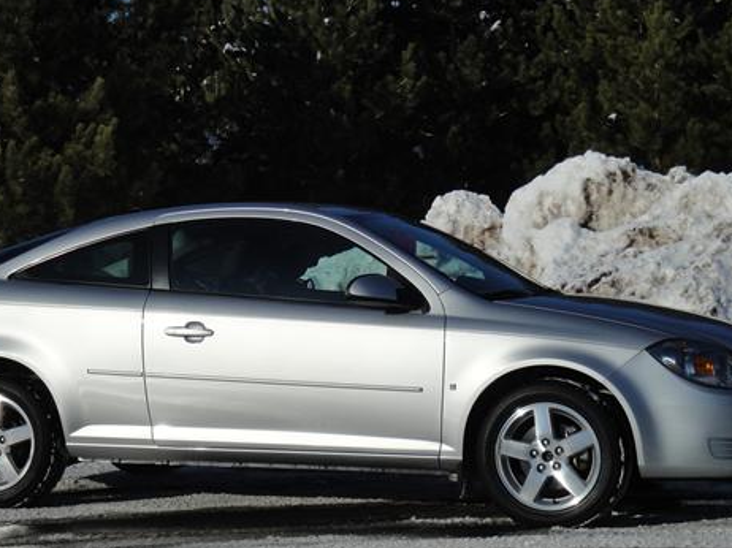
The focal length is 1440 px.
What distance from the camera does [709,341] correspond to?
21.3 feet

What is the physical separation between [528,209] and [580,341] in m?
10.2

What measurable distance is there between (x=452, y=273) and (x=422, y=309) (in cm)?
39

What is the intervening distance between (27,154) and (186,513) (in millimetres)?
23881

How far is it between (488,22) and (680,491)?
31.8 m

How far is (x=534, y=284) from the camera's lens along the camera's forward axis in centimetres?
750

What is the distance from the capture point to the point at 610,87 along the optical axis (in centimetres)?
3409

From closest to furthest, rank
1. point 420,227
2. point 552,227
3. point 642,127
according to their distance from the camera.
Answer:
point 420,227
point 552,227
point 642,127

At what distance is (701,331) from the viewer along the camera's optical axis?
660cm

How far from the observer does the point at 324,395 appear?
21.8ft

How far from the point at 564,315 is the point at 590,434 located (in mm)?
561

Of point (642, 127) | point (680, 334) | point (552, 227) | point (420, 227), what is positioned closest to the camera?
point (680, 334)

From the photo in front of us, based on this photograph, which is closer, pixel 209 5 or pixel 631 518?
pixel 631 518

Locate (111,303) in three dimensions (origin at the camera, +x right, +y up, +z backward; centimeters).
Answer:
(-125, -14, -705)

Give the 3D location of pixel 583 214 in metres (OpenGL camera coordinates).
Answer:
(2.46, 0.67, -16.36)

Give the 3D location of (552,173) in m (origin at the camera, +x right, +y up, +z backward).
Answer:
(2.17, 1.17, -16.89)

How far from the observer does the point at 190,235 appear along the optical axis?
717cm

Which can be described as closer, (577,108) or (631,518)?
(631,518)

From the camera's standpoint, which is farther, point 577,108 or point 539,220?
point 577,108

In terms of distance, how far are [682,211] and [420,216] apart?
2036 centimetres

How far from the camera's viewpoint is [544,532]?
20.5 feet

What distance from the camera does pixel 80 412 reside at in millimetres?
7045

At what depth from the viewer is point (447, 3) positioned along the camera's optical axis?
3749cm
